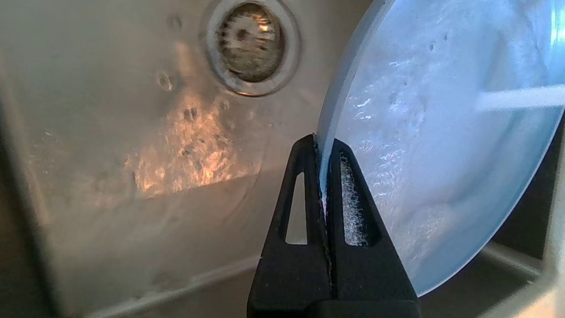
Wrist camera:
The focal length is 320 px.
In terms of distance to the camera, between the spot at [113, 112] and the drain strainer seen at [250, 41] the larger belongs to the drain strainer seen at [250, 41].
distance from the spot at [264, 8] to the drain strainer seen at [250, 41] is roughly 44mm
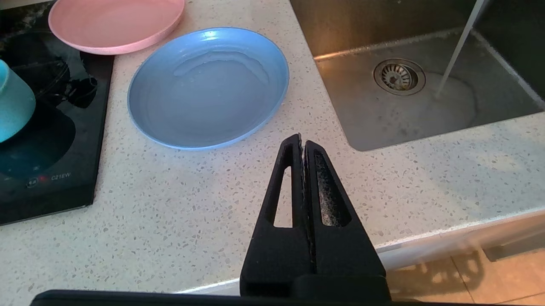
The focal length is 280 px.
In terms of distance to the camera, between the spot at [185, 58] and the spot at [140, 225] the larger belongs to the spot at [185, 58].
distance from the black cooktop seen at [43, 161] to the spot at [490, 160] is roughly 505mm
